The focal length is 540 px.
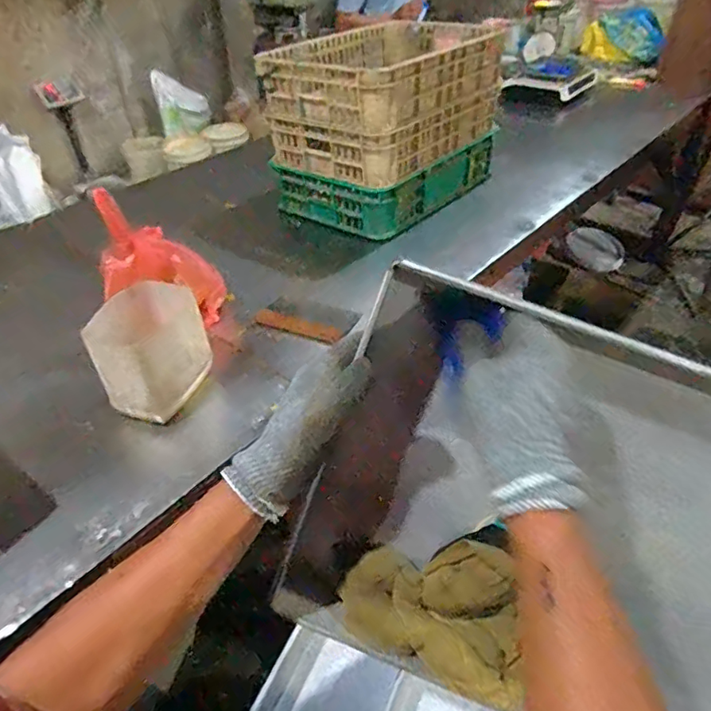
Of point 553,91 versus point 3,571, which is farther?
point 553,91

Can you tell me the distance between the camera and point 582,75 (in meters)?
2.281

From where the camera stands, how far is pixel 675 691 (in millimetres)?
546

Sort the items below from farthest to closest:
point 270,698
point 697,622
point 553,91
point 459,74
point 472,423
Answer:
point 553,91
point 459,74
point 270,698
point 697,622
point 472,423

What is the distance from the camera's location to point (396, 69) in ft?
3.892

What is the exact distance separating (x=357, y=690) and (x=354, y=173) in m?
1.097

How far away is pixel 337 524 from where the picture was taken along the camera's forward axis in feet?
1.689

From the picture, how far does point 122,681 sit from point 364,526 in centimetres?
23.0

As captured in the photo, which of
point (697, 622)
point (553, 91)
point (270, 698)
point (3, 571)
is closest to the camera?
point (697, 622)

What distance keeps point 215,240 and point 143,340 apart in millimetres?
829

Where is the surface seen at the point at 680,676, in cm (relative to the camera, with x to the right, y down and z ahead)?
(32.8, 32.4, 54.4)

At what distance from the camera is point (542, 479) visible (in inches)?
12.89

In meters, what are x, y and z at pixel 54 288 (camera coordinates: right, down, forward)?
(-0.629, -0.140, 1.127)

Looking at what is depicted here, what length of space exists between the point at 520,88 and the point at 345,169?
1.465 m

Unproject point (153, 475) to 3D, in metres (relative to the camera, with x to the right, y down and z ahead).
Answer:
(-0.335, 0.199, 0.897)

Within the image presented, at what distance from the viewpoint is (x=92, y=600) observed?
0.382 metres

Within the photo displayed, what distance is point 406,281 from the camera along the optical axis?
1.493 ft

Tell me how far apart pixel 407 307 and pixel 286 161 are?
1127 millimetres

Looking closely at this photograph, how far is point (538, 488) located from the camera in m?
0.325

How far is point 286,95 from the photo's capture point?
1349 millimetres

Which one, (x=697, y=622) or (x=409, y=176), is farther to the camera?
(x=409, y=176)

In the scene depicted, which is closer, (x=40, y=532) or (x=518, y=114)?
(x=40, y=532)

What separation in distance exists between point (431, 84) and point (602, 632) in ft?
4.164
